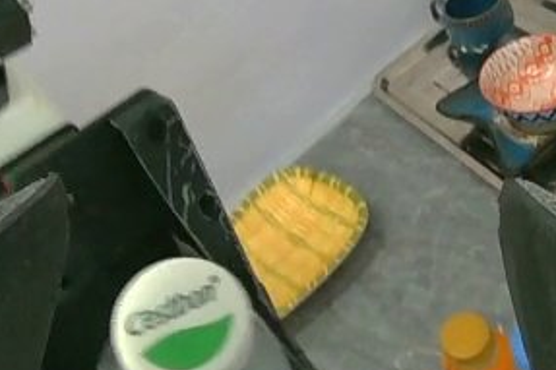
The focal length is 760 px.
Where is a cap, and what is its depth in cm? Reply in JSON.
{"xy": [183, 316], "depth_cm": 17.6}
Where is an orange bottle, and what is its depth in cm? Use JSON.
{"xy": [479, 365], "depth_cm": 56.2}
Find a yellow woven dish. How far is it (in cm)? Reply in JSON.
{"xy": [303, 219], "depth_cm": 86.4}
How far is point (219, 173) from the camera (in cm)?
98.4
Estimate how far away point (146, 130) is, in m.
0.26
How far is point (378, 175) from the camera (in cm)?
88.4
